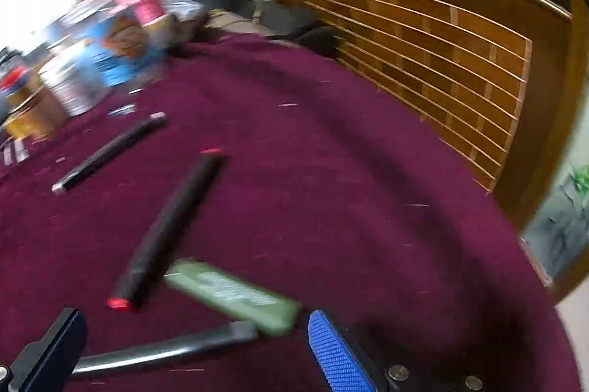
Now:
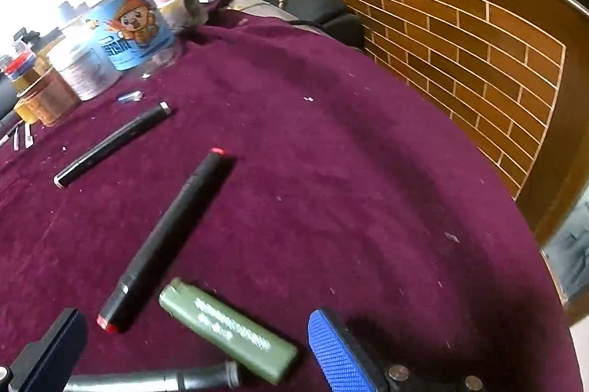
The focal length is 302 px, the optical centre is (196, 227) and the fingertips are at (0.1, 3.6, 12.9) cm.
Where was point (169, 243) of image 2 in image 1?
[170, 231]
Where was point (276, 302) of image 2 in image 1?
[276, 274]
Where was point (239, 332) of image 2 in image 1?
[244, 296]
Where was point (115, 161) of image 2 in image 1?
[113, 168]
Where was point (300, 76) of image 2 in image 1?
[283, 86]
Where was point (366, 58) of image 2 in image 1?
[341, 68]
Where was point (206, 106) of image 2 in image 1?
[197, 114]
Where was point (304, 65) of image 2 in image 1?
[286, 77]
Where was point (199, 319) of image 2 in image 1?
[206, 289]
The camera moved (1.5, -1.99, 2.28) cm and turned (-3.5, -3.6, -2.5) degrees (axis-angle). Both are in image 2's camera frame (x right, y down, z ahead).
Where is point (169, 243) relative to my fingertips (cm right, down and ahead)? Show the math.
In image 1: (170, 231)
Lens distortion: small
With the camera's turn undone = (170, 231) rotated by (3.5, 3.6, 2.5) degrees = (189, 212)
Disparity in y = 212 - 243 = -31 px
Pixels from centre = 212 - 227 = -15 px
Depth = (focal length * move down - pixels from centre * move ahead) / disparity = (302 * (-1.99) - (-15) * 2.28) / (-31) = (-600.98 - (-34.2)) / (-31) = -566.78 / (-31) = 18.3 cm
Right of the camera = (x - centre x) * depth / focal length = (169 - 196) * 18.3 / 302 = -1.6 cm
Down from the camera = (y - centre y) * depth / focal length = (243 - 227) * 18.3 / 302 = 1.0 cm
From the fingertips = (right, down, depth) - fingertips = (-1.6, 1.0, 18.3) - (0.1, 3.6, 12.9) = (-1.7, -2.6, 5.4) cm
Between the fingers? no
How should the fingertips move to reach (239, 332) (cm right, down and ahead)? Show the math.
In image 1: (244, 296)
Lens distortion: small
With the camera's turn undone = (244, 296) rotated by (3.5, 3.6, 2.5) degrees = (260, 280)
Disparity in y = 280 - 332 = -52 px
Pixels from centre = 280 - 227 = 53 px
Depth = (focal length * move down - pixels from centre * move ahead) / disparity = (302 * (-1.99) - 53 * 2.28) / (-52) = (-600.98 - 120.84) / (-52) = -721.82 / (-52) = 13.9 cm
Right of the camera ≈ 2.0 cm
Down from the camera ≈ 5.1 cm
From the fingertips = (right, down, depth) - fingertips = (2.0, 5.1, 13.9) - (0.1, 3.6, 12.9) = (1.9, 1.5, 1.0) cm
Between the fingers? maybe
